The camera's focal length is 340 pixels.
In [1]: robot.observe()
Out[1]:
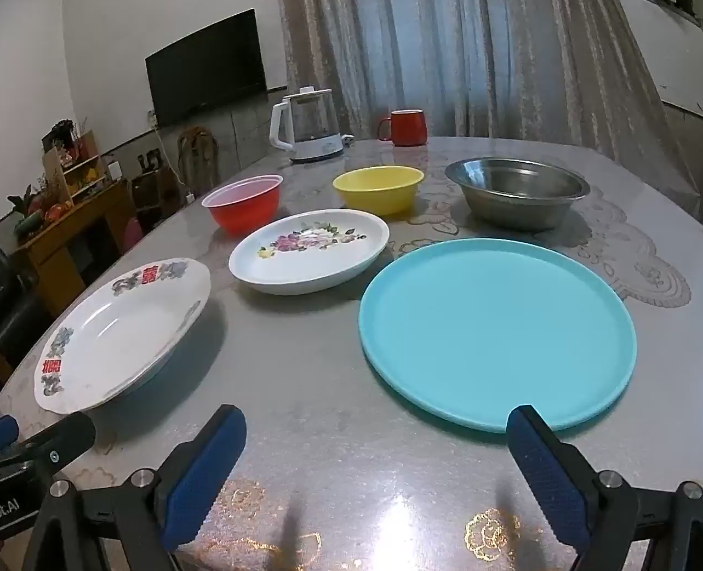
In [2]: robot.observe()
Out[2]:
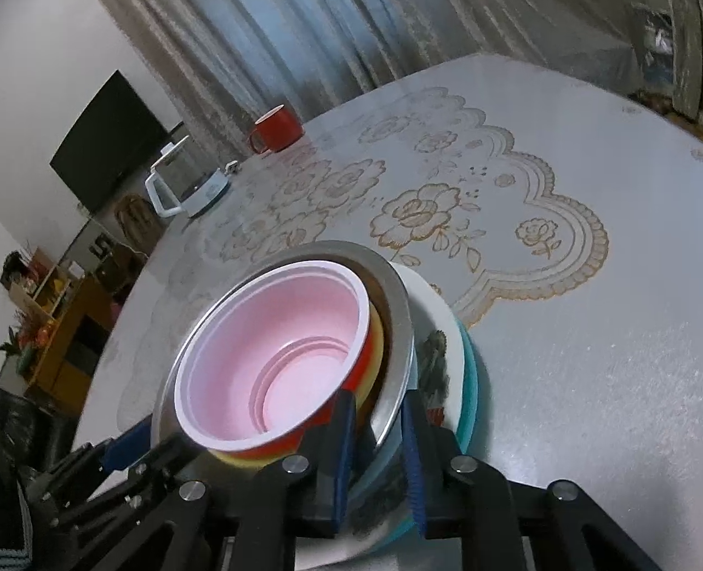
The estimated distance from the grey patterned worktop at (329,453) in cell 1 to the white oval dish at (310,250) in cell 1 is twenty-two centimetres.
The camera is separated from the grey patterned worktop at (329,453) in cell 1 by sixteen centimetres.
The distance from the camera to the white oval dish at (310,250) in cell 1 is thirty-four centimetres.
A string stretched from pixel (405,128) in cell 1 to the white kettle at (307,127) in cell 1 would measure twenty-three centimetres.
